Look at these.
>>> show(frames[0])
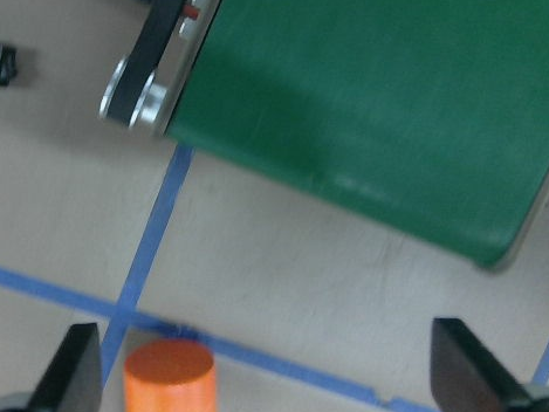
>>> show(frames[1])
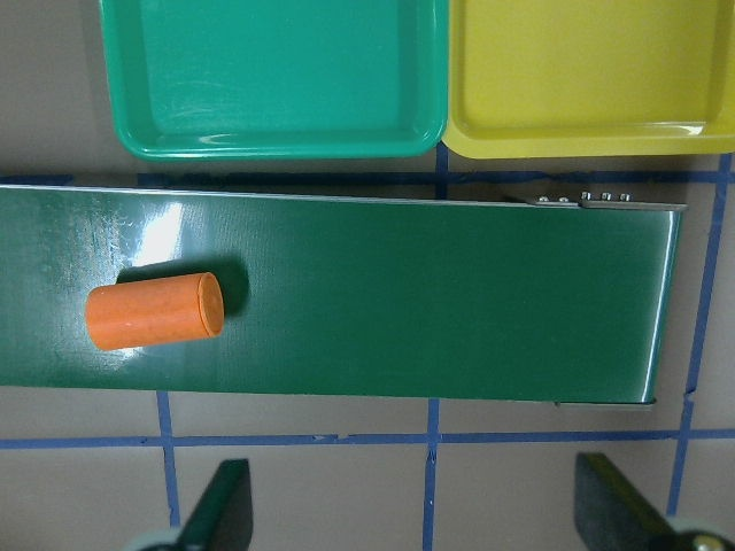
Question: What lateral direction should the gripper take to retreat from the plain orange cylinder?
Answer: Right

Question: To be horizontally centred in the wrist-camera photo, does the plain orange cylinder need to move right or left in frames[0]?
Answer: Right

